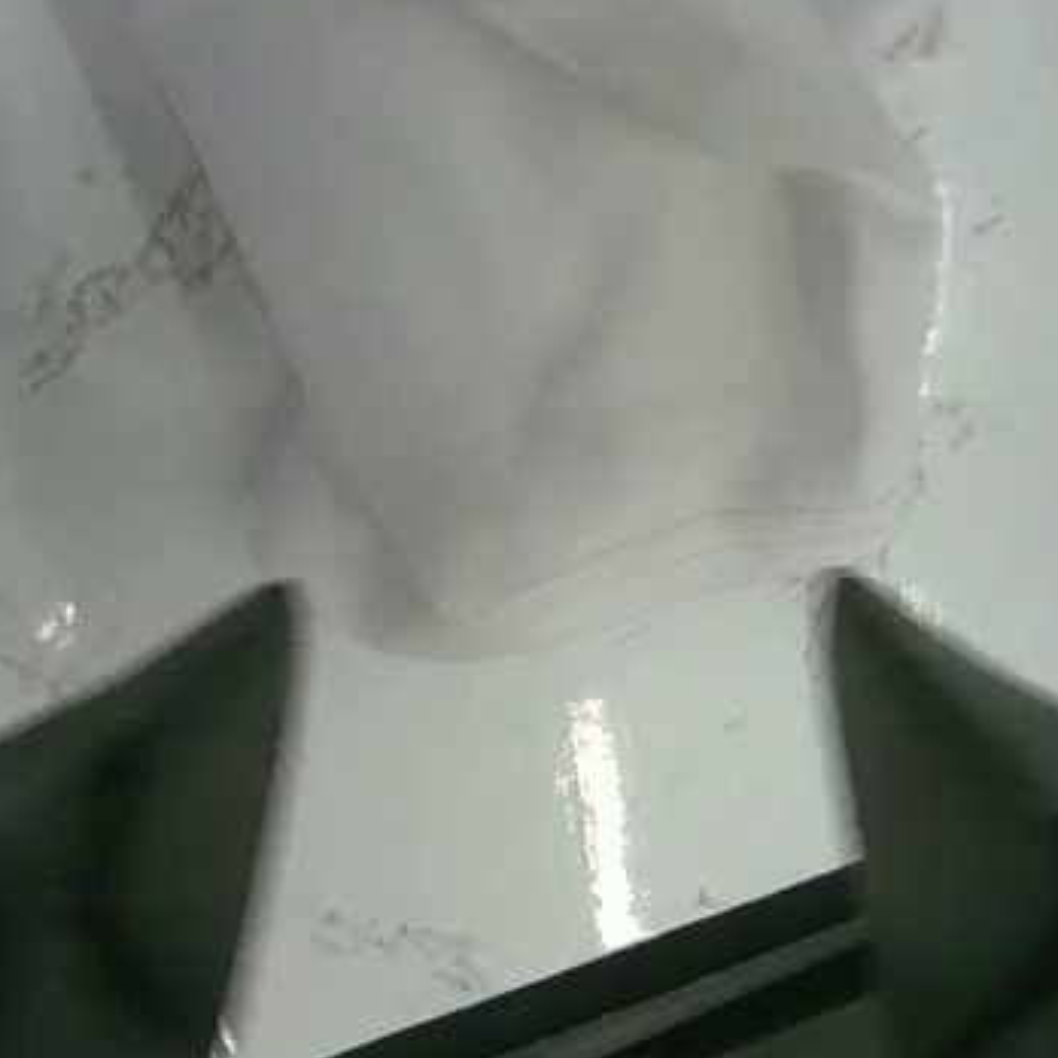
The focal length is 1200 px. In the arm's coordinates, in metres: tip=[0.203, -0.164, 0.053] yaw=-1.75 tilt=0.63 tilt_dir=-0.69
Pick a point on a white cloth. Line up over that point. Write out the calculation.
White cloth: at (509, 7)
Spot straight below the gripper: (468, 498)
Gap right in the image ≈ 0.001 m
Gap up in the image ≈ 0.070 m
Image right, in the arm's axes = (cos(yaw), sin(yaw)) = (cos(-1.75), sin(-1.75)) = (-0.178, -0.984)
Image up, in the arm's axes = (-sin(yaw), cos(yaw)) = (0.984, -0.178)
Move = gap right × image right + gap up × image up = 0.001 × (-0.178, -0.984) + 0.070 × (0.984, -0.178) = (0.069, -0.013) m
Target = tip + move = (0.203, -0.164) + (0.069, -0.013) = (0.272, -0.177) m
Distance to move = √(0.069² + (-0.013)²) = 0.070 m
Already lined up (within 0.02 m)? 0.070 ≥ 0.02, so no
